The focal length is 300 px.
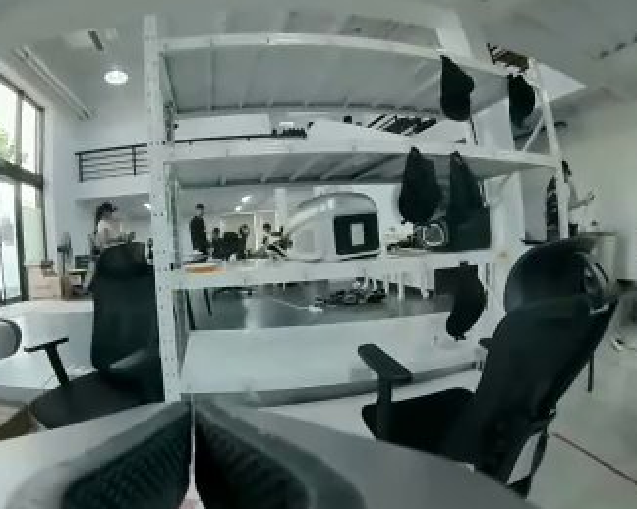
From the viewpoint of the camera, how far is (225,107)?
1.387m

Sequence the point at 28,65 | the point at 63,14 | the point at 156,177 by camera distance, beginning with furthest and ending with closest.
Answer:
the point at 28,65, the point at 63,14, the point at 156,177

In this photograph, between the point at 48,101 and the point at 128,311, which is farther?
the point at 48,101

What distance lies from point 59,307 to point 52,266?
4.392 feet

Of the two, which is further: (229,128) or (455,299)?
(229,128)

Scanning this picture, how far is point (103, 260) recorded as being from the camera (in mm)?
1186

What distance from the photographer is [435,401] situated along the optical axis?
1.188m

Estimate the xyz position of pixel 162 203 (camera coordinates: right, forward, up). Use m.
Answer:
(-0.468, 0.817, 0.165)

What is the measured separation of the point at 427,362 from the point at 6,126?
6337 mm

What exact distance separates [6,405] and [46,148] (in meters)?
5.460

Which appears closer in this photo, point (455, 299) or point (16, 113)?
point (455, 299)

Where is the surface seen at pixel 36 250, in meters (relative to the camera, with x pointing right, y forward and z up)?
(-5.147, 3.821, 0.099)

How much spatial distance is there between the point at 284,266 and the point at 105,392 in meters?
0.962

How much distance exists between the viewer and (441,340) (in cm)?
135.3

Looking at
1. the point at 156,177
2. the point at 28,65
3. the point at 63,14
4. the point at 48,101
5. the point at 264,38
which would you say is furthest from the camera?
the point at 48,101

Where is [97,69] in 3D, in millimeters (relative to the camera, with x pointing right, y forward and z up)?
(-3787, 3952, 3653)

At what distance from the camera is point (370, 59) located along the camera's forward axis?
1171 millimetres

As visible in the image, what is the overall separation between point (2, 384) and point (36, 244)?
448.8 cm

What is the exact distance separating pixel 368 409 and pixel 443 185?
88.4cm

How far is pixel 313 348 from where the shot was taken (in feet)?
4.122

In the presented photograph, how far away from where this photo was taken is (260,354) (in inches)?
45.57

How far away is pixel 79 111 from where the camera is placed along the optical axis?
427.8 cm

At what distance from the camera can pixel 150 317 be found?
118.8cm
